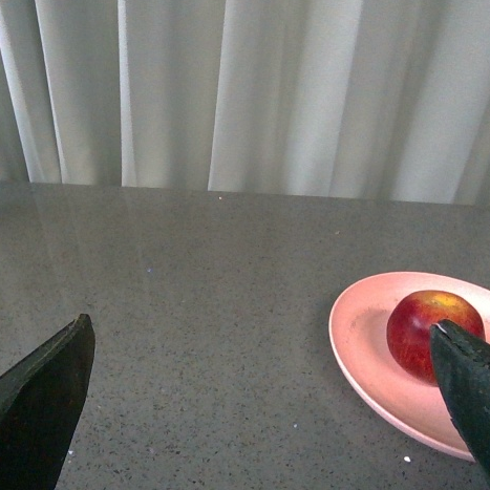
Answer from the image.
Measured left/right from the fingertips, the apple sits 16.8 cm right.
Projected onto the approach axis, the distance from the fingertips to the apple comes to 20.9 cm.
